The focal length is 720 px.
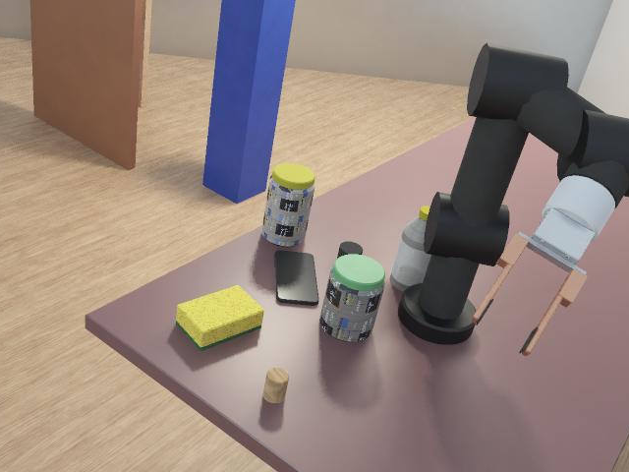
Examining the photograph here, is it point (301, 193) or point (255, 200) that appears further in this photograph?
point (255, 200)

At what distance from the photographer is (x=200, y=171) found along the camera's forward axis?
2.81 metres

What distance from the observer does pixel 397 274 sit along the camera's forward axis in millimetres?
1281

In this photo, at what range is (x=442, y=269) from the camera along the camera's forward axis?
1.14 metres

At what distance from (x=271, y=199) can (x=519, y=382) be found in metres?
0.53

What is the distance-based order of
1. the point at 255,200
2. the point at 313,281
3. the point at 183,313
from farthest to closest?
the point at 255,200 → the point at 313,281 → the point at 183,313

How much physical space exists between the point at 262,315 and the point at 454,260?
0.31 metres

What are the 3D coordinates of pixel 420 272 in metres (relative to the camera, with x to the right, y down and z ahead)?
(0.186, 0.065, 1.263)

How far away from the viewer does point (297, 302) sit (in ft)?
3.93

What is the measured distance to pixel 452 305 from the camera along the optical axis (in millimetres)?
1166

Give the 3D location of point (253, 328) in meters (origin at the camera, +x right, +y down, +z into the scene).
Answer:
(-0.096, 0.145, 1.121)

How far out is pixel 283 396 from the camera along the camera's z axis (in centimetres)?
100.3

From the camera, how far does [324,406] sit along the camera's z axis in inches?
39.94

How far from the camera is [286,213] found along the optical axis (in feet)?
4.26

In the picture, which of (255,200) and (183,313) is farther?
(255,200)

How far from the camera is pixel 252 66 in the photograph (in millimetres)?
2370

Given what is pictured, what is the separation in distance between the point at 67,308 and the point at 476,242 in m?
1.32

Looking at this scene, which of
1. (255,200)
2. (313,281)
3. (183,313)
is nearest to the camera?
(183,313)

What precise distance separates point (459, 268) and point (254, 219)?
4.975ft

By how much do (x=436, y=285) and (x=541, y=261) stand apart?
409 mm

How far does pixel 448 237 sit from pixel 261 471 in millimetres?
843

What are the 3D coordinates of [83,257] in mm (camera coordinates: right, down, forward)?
(-709, 65, 2214)
